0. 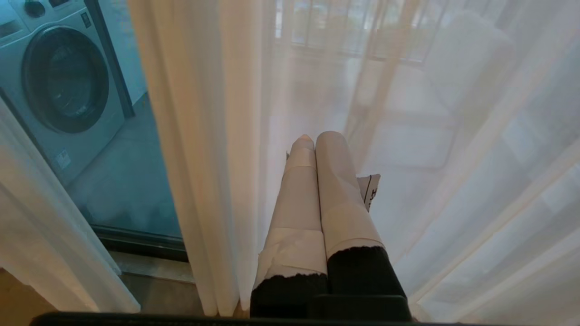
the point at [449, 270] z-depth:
84 cm
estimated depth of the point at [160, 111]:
45 cm
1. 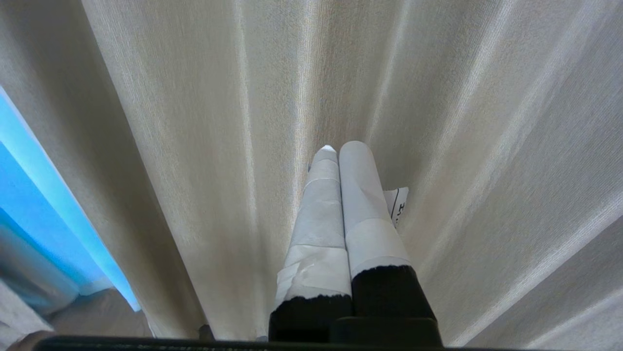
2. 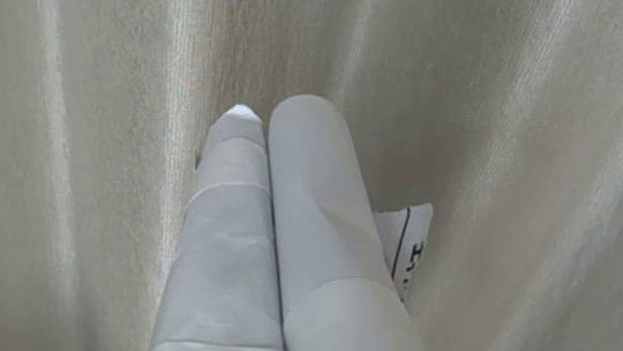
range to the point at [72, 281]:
71 cm
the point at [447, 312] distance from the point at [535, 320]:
8 cm
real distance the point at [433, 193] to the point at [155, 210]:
24 cm
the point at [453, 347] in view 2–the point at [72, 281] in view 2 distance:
38 cm
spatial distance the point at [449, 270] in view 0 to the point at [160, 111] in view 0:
87 cm
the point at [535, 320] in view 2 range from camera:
74 cm
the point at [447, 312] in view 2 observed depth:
74 cm
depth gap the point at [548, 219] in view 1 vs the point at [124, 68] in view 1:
15 cm
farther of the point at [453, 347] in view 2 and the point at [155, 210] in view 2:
the point at [453, 347] in view 2
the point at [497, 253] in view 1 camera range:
72 cm
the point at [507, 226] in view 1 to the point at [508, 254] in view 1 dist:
10 cm
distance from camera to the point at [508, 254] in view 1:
71 cm
